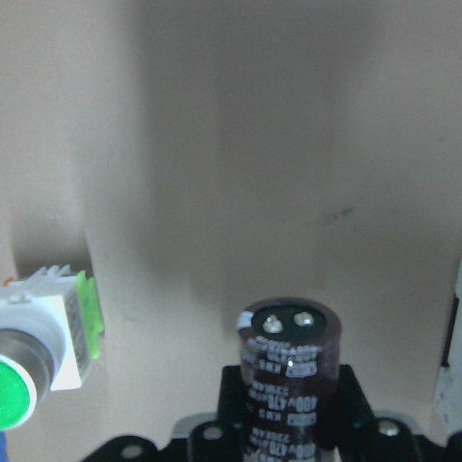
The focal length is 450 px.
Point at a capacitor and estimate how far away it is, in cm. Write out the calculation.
Location: (286, 371)
Endpoints: (243, 380), (337, 380)
Span in the image = 337 - 243 = 94 px
Physical span ≈ 2.8 cm
Depth = focal length * physical span / span in the image = 450 * 2.8 / 94 = 13.4 cm
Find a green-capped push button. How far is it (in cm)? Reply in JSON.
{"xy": [23, 351], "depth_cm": 13.7}
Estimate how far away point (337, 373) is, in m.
0.14
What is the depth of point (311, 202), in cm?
18.4
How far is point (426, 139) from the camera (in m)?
0.18
